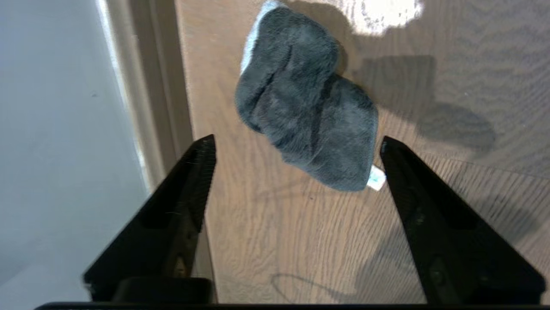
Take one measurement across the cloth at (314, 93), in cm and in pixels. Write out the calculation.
Actual size: about 8.1 cm
Opposite edges: (281, 153), (338, 53)
Apparent size = sqrt((338 - 281)^2 + (153 - 53)^2) = 115 px
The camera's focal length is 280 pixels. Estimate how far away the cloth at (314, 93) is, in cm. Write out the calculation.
Distance = focal length * actual size / apparent size = 280 * 8.1 / 115 = 19.7 cm
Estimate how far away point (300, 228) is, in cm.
36.3
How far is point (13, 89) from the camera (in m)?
0.179
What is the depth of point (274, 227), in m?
0.381
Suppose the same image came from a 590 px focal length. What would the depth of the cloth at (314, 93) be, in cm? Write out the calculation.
Distance = focal length * actual size / apparent size = 590 * 8.1 / 115 = 41.6 cm
